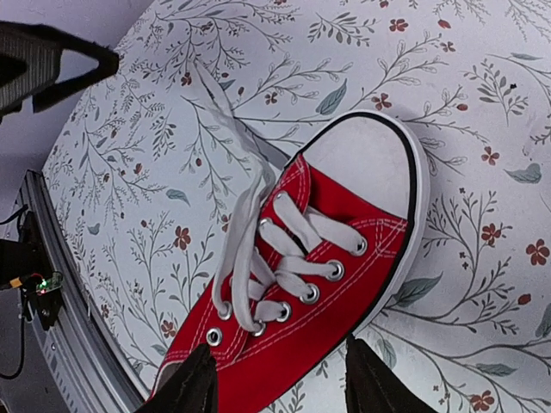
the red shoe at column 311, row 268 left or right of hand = right
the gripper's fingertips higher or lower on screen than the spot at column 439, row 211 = lower
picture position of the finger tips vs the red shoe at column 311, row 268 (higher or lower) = lower
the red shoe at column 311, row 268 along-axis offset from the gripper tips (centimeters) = 5
